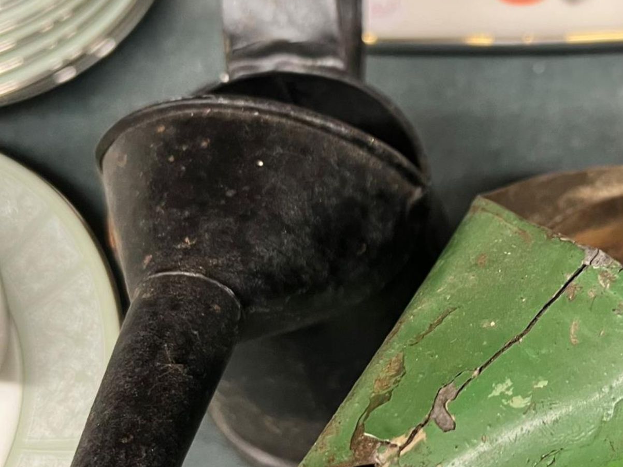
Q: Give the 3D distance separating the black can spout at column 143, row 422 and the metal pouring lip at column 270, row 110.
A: ~8.7 centimeters
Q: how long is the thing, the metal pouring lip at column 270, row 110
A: ~7.8 centimeters
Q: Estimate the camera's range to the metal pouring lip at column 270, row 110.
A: ~35.2 centimeters
